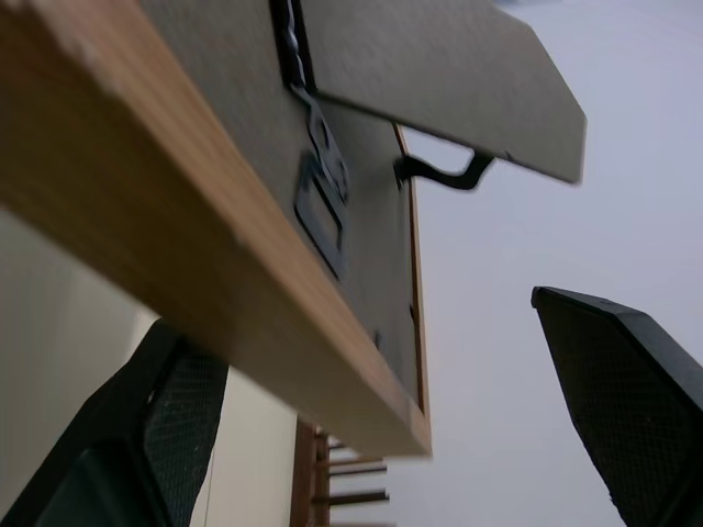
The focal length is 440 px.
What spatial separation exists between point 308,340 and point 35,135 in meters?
0.044

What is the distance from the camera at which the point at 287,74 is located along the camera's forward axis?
0.082 metres

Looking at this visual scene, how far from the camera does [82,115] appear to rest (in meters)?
0.043

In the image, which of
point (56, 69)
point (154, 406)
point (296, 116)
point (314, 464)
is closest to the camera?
point (56, 69)

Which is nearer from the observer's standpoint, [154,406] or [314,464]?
[154,406]

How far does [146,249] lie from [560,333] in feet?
0.264

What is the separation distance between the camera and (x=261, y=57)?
7.6 centimetres

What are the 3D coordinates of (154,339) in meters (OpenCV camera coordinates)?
(-0.031, 0.013, 0.071)

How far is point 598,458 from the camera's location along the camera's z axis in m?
0.076

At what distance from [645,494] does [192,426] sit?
0.234 feet

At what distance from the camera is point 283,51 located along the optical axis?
0.082 meters

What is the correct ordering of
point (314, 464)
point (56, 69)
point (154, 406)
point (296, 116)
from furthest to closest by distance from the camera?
point (314, 464) → point (296, 116) → point (154, 406) → point (56, 69)

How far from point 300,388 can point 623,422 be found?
0.180ft

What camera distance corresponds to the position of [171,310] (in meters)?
0.066

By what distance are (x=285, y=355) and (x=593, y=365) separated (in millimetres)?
55

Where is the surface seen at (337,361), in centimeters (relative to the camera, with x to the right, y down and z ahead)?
(-0.1, 1.7, 7.3)

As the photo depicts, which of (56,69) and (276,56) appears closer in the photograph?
(56,69)

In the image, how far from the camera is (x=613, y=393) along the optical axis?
0.235ft

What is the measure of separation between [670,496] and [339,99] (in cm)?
8.5

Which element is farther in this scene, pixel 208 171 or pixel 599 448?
pixel 599 448

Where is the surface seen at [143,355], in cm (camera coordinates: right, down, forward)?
(-3.2, 1.5, 6.8)

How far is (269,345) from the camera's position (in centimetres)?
7.1

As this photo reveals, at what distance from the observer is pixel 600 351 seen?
7.5cm
